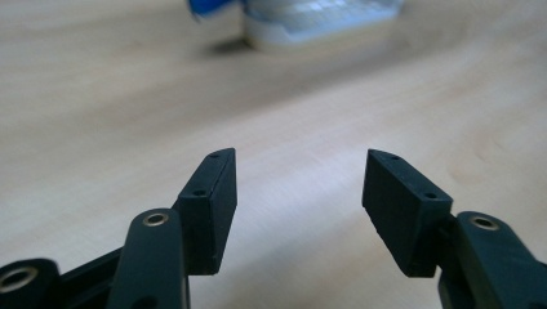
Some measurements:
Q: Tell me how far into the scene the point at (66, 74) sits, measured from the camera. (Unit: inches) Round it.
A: I'd estimate 8 inches.
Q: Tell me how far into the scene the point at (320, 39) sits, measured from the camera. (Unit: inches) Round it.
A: I'd estimate 9 inches.
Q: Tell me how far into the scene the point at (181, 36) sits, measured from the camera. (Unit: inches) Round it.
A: I'd estimate 10 inches.
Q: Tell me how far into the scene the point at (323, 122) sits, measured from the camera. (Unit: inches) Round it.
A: I'd estimate 8 inches.
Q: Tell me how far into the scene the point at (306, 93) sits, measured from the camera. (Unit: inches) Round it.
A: I'd estimate 8 inches.
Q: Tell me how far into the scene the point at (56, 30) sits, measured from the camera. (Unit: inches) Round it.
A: I'd estimate 9 inches.
